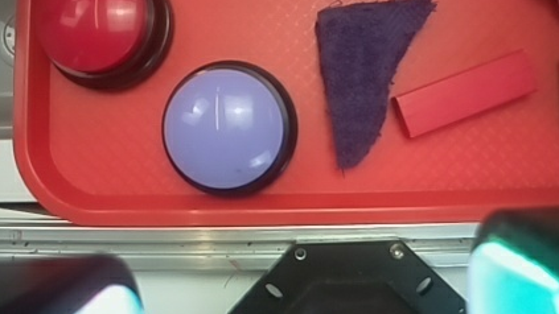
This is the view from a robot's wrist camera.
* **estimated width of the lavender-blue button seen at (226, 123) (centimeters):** 8.0
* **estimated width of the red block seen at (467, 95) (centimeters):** 2.9
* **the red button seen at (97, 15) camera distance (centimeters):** 25.9
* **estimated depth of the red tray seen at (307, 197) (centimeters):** 28.7
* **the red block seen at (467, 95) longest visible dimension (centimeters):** 9.4
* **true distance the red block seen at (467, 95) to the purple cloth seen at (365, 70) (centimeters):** 6.9
